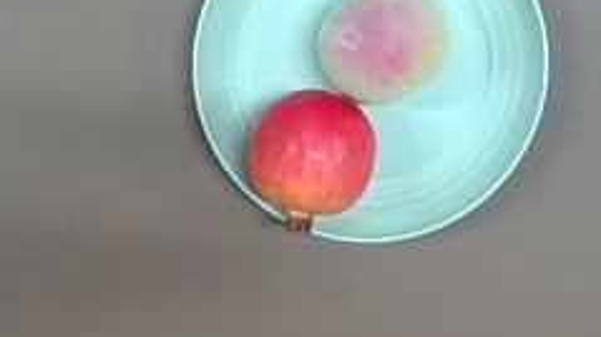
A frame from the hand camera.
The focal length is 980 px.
[request] Grasp planning: width of the fruit located at (310, 162)? Roughly is fine. Say it as you would aloud.
[reply] Eight centimetres
[request] How much distance separates the camera from the plate located at (456, 137)? Roughly is fine. Say it as you would aloud.
[reply] Sixty-three centimetres
